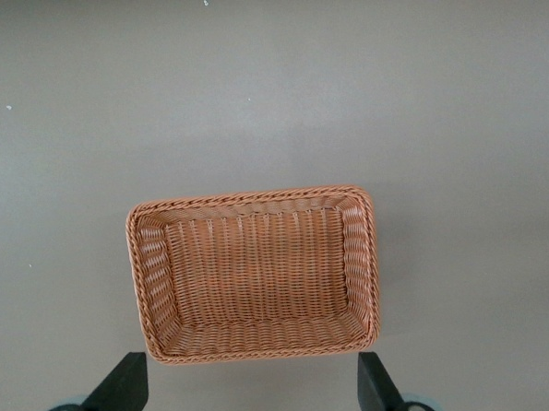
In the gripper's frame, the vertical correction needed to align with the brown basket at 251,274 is 0.050 metres down.
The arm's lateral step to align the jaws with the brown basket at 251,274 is 0.029 metres left.
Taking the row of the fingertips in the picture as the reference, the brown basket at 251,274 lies above it.
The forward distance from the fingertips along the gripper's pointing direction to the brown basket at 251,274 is 0.397 metres.
